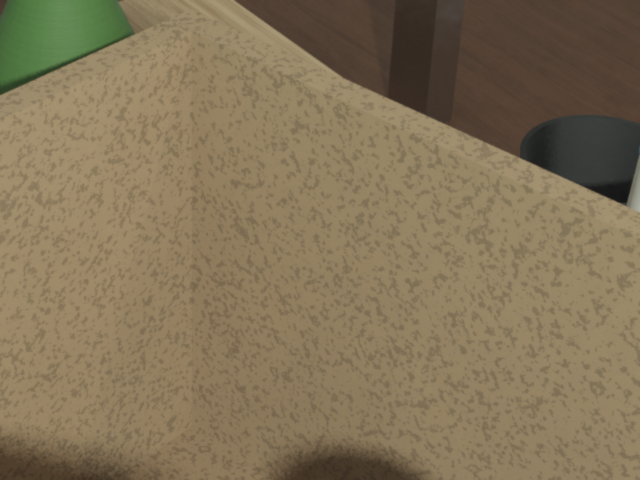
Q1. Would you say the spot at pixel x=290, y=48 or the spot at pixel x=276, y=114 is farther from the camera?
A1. The spot at pixel x=290, y=48 lies farther out.

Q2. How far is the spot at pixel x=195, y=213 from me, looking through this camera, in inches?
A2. I'd say 26.5 inches.

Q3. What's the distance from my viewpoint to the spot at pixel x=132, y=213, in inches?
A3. It's 25.3 inches away.

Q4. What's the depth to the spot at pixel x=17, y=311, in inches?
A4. 24.1 inches.

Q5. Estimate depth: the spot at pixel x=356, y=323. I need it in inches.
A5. It's roughly 24.9 inches from the lens.

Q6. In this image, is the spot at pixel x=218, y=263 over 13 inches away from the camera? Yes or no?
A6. Yes.

